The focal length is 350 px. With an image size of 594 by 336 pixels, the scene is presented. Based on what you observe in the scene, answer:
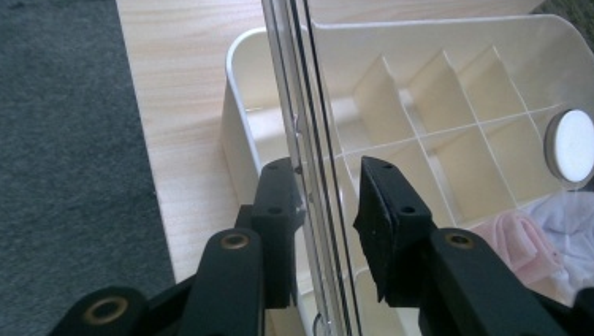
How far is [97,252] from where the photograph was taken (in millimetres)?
750

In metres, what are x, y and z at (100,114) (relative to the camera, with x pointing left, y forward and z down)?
(0.486, 0.841, -0.131)

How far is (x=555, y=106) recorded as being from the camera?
28.5 centimetres

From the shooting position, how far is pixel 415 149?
22.2cm

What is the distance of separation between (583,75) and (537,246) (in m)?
0.168

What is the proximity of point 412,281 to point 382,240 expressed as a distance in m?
0.011

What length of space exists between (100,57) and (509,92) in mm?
942

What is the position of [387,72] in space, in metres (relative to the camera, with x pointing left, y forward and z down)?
(-0.061, 0.231, -0.065)

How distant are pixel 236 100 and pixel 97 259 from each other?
75.5cm

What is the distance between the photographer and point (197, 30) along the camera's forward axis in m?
0.253

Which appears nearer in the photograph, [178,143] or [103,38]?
[178,143]

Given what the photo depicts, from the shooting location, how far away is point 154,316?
6.2 cm

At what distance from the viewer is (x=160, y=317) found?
63mm

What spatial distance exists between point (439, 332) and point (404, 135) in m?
0.174

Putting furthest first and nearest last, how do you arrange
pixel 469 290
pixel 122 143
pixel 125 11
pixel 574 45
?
pixel 122 143 → pixel 574 45 → pixel 125 11 → pixel 469 290

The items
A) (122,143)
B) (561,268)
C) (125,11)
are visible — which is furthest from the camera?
(122,143)

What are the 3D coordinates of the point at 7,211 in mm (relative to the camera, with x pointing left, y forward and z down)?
(619, 725, 93)

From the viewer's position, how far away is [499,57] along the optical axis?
27.6cm

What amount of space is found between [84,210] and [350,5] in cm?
73.8

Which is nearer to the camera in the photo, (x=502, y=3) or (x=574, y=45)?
(x=574, y=45)

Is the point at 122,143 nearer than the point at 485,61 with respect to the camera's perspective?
No

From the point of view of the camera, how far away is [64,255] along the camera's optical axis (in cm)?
73.0

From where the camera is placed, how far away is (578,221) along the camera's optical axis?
0.736ft
